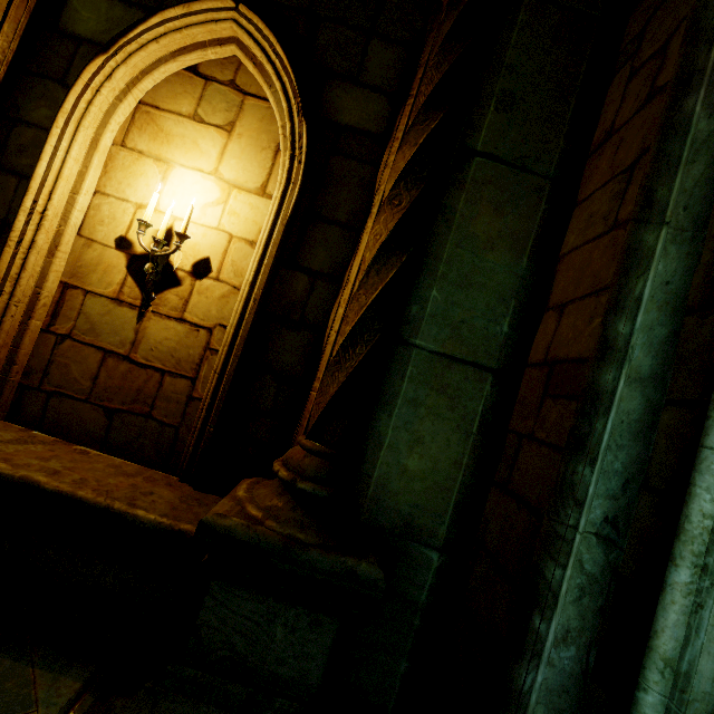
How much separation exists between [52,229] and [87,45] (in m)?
1.61

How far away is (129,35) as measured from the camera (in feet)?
9.97

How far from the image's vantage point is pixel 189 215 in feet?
9.98

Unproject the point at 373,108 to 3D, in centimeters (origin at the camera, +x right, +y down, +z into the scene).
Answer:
(14, -215, 309)

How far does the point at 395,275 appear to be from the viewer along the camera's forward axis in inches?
101

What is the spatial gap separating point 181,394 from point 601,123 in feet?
12.1

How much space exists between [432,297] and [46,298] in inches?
129

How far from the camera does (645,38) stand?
6.82 ft

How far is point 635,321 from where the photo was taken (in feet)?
4.80

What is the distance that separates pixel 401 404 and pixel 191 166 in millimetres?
2855

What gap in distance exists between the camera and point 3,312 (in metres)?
2.92

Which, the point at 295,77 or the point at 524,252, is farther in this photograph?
the point at 295,77

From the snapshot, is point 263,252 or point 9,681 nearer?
point 9,681

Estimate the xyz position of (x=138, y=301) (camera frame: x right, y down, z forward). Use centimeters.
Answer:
(-193, -49, 316)

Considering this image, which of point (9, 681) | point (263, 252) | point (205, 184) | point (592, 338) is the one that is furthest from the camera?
point (205, 184)

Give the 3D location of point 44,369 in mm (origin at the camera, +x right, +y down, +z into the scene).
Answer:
(-2727, 112, 3111)

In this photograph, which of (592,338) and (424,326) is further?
(424,326)

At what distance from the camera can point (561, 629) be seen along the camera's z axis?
139cm

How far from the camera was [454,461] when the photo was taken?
92.2 inches

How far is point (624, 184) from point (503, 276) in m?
0.78

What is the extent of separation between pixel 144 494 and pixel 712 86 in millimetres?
3793

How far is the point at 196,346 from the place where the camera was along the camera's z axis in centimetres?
315

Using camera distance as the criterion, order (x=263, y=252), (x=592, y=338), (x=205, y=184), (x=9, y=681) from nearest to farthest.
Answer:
(x=592, y=338)
(x=9, y=681)
(x=263, y=252)
(x=205, y=184)
